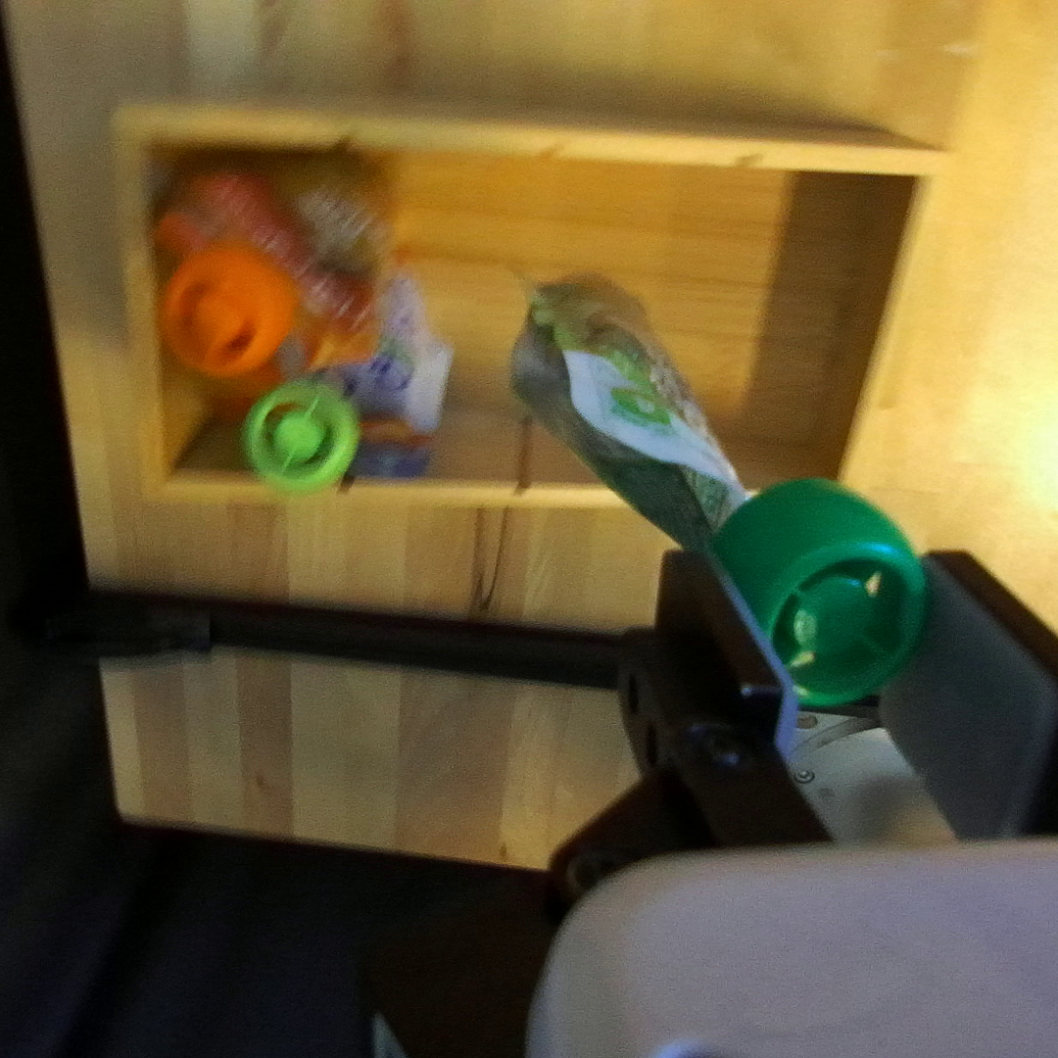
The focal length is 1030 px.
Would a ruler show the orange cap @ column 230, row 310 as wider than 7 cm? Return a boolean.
false
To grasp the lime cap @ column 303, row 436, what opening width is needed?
About 3.3 cm, judging by the image.
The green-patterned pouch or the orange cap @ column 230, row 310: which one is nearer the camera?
the green-patterned pouch
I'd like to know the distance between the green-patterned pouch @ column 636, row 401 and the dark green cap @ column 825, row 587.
Straight line: 5.6 cm.
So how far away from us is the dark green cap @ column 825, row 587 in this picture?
Somewhere near 15.0 cm.
